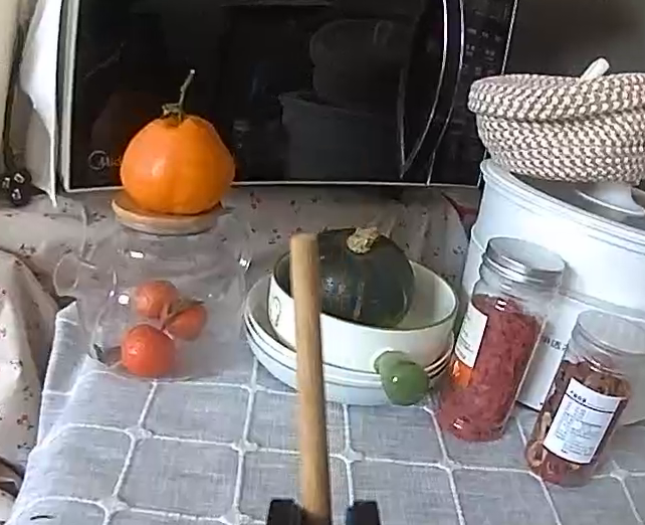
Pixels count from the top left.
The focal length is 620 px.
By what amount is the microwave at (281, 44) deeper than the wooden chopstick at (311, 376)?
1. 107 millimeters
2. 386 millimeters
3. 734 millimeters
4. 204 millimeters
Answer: 2. 386 millimeters
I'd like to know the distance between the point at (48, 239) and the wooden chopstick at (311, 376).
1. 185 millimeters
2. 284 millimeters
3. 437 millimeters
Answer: 3. 437 millimeters
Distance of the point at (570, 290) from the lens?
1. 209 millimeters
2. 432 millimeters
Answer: 2. 432 millimeters
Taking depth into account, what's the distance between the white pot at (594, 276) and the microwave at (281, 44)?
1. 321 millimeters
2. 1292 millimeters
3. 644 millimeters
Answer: 1. 321 millimeters
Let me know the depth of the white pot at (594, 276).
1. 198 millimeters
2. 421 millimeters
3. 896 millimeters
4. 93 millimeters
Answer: 2. 421 millimeters
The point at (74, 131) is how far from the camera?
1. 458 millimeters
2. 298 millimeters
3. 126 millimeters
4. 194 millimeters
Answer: 1. 458 millimeters
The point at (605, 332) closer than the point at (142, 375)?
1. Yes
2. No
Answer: 1. Yes
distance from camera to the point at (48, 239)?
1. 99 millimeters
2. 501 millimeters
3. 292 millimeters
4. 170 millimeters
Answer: 2. 501 millimeters
